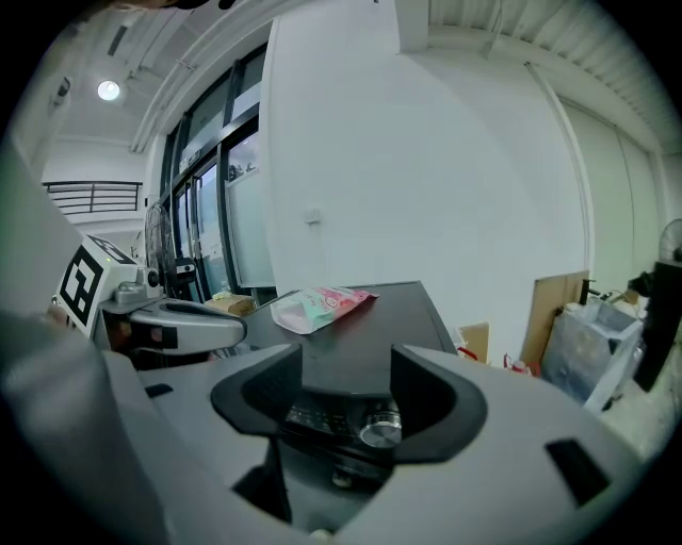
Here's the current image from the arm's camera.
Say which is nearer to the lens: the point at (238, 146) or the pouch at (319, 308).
the pouch at (319, 308)
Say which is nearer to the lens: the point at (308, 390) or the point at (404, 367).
the point at (404, 367)
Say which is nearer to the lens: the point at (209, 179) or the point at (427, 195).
the point at (427, 195)
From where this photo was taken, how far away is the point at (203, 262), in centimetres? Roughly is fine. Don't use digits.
one hundred eighty-nine centimetres
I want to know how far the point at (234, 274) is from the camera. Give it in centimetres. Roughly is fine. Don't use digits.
one hundred sixty-six centimetres
